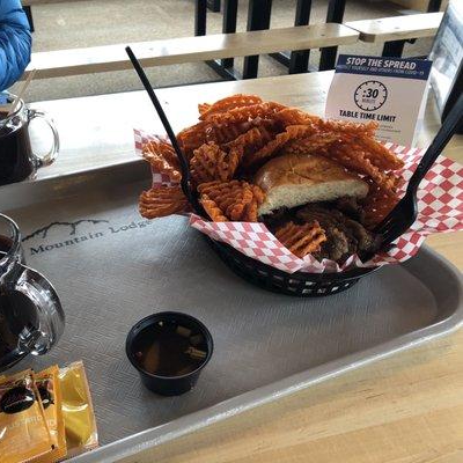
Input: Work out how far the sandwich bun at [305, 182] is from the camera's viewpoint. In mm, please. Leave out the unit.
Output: 621
